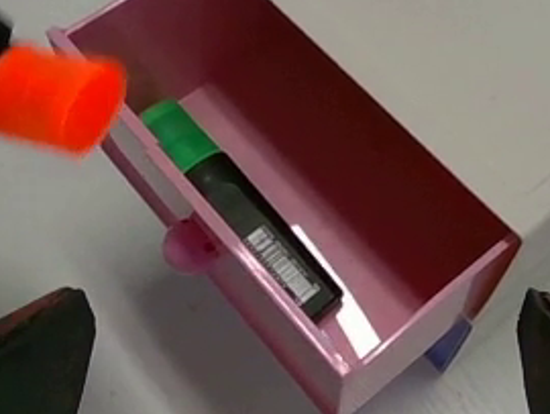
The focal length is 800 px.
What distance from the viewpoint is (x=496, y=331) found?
1.228 feet

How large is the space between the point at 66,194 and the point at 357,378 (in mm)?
238

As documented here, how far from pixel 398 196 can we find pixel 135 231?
154mm

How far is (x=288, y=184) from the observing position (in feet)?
1.036

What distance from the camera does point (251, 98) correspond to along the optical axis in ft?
1.097

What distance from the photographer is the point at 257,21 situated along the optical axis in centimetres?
33.3

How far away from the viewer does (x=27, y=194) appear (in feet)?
1.365

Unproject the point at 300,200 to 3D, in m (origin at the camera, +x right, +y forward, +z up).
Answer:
(0.010, 0.313, 0.002)

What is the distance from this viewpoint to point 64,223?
0.408 metres

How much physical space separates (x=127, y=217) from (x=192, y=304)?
5.9 cm

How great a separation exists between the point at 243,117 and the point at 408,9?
94 millimetres

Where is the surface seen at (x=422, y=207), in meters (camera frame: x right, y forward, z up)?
(0.057, 0.303, 0.000)

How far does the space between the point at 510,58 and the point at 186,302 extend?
0.202 metres

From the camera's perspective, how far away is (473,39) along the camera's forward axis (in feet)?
0.838

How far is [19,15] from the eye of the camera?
46.9cm

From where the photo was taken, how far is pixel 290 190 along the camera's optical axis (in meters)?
0.315

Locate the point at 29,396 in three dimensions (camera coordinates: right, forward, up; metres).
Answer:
(-0.037, 0.123, -0.029)

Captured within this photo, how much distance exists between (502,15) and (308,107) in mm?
94
